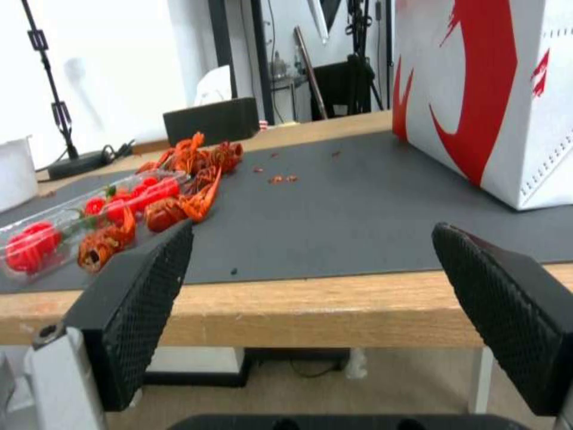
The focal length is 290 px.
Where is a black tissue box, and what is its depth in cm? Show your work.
Location: (231, 120)
Edges: (167, 133), (257, 115)
Apparent span = √((257 - 167)² + (133 - 115)²) = 92 px
True span ≈ 24.4 cm
Distance from the camera = focal length × true span / apparent span = 290 × 24.4 / 92 = 76.9 cm
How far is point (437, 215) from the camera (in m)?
0.253
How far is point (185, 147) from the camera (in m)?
0.532
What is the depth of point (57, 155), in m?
0.986
